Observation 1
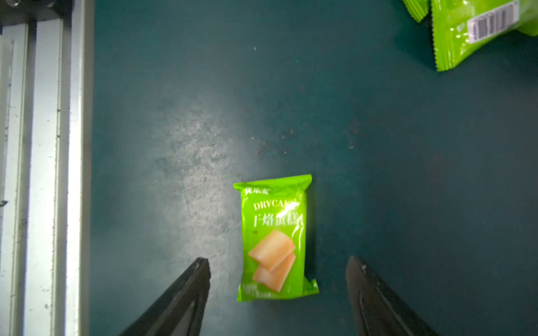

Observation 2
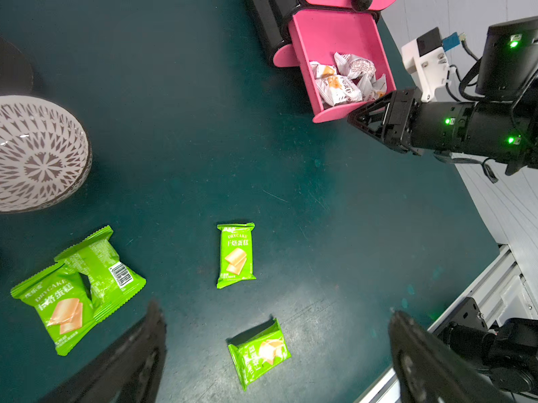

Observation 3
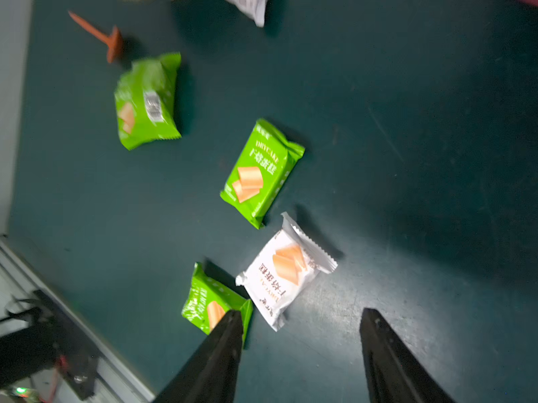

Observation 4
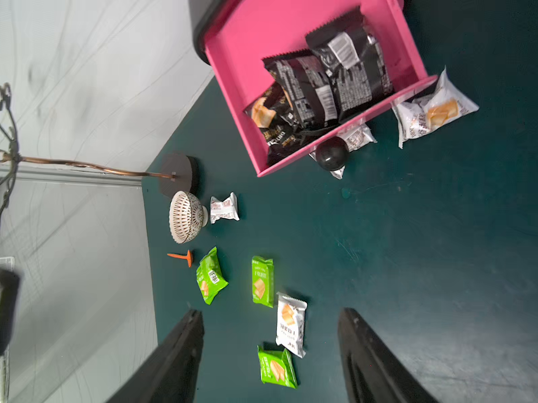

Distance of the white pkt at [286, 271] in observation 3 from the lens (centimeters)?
about 18.0cm

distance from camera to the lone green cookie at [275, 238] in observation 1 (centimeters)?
about 11.8cm

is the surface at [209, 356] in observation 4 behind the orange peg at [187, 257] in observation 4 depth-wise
no

